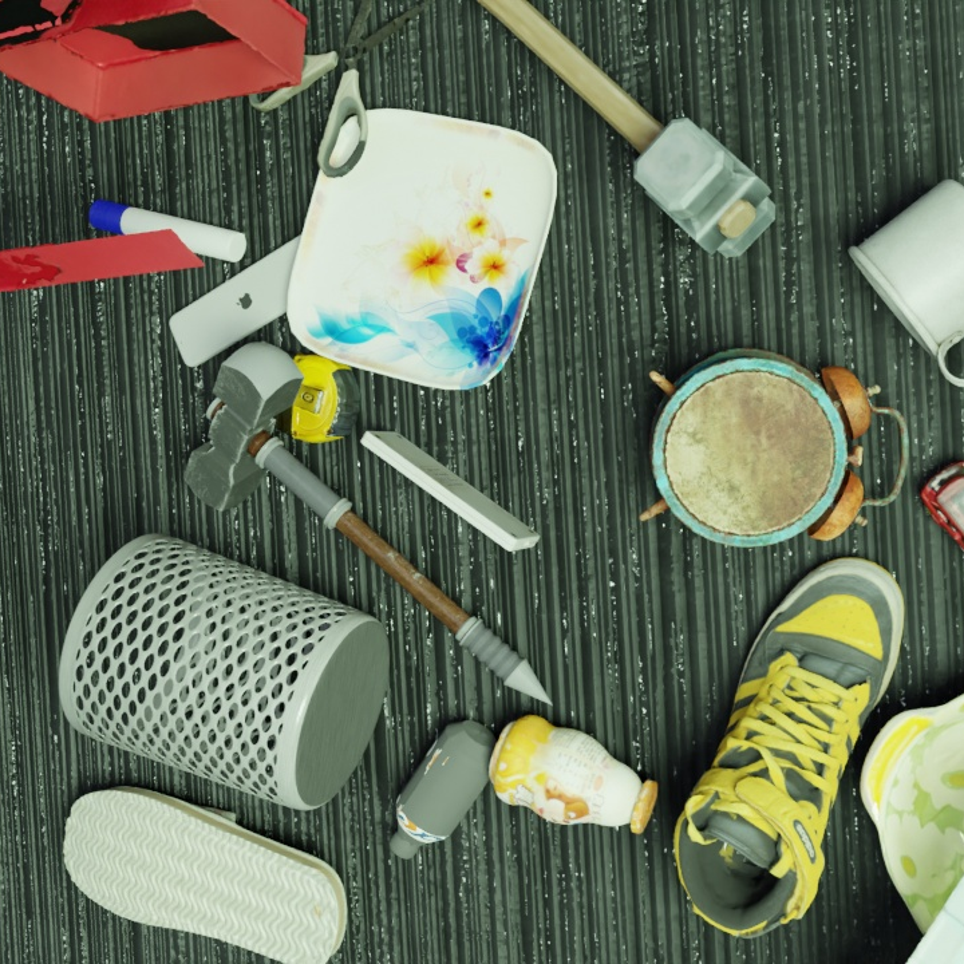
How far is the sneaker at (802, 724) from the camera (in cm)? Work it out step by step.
Edge pixels: (852, 558), (723, 931)
Actual span across the view ≈ 23.8 cm
Span in pixels = √((852 − 723)² + (931 − 558)²) = 395 px
Focal length ≈ 1230 px
Distance from the camera = focal length × actual span ÷ span in pixels = 1230 × 23.8 ÷ 395 = 74.1 cm
